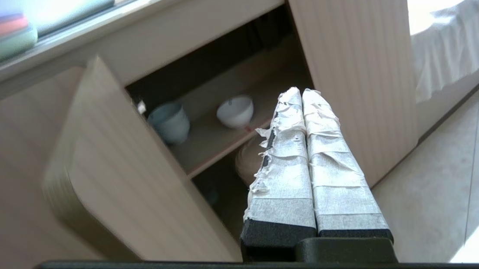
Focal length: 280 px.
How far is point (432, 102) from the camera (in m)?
1.17
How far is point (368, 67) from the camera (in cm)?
84.7
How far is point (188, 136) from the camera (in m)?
0.93
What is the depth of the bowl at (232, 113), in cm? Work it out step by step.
Real size ≈ 11.8 cm
Opposite edges: (218, 118), (253, 107)
Size in pixels = √((253 - 218)² + (118 - 107)²) = 37 px
Depth = focal length · real size / size in pixels = 280 · 11.8 / 37 = 89.3 cm
